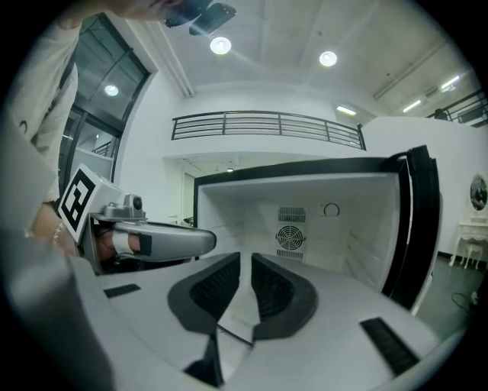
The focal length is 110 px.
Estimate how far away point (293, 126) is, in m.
2.858
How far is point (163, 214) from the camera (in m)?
2.860
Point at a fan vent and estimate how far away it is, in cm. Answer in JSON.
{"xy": [291, 237], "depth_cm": 34.5}
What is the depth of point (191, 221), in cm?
425.0
